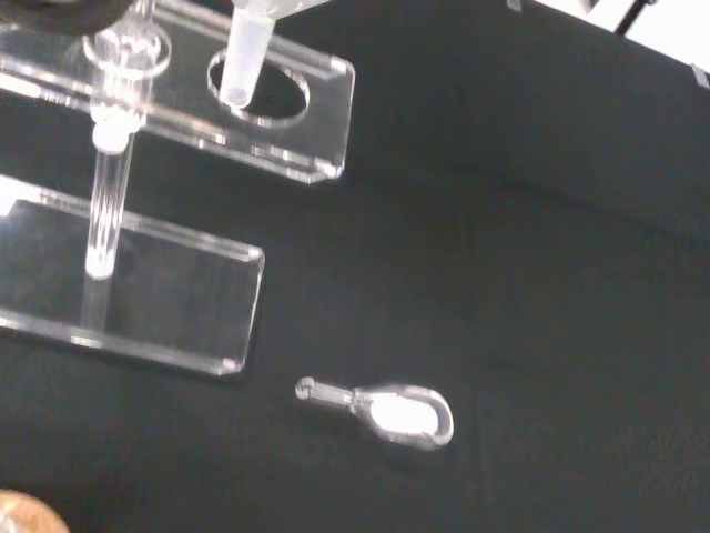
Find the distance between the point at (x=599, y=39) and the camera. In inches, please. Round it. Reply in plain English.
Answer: The range from the camera to the point at (x=599, y=39) is 33 inches.
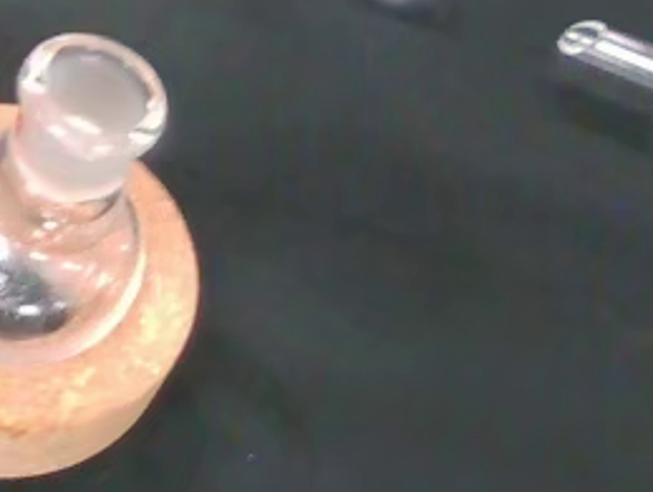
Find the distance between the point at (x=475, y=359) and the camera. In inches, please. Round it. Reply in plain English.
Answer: The range from the camera to the point at (x=475, y=359) is 16 inches.
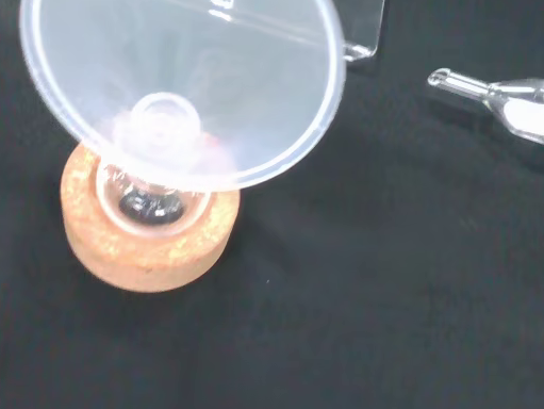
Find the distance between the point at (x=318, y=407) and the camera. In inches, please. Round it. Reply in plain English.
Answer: The range from the camera to the point at (x=318, y=407) is 12 inches.
